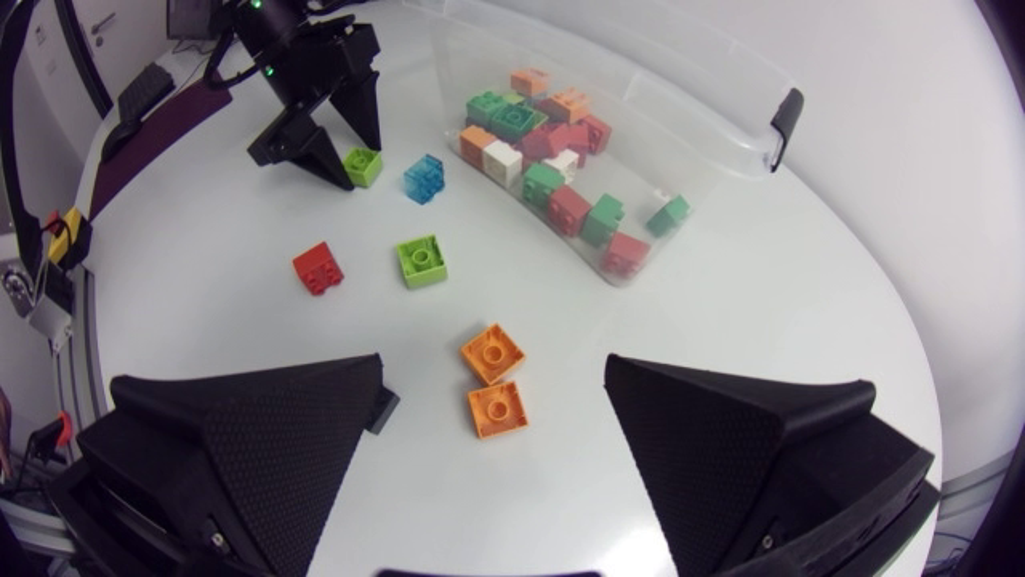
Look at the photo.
* **the orange brick at (497, 406) grasp width (m):** 0.03
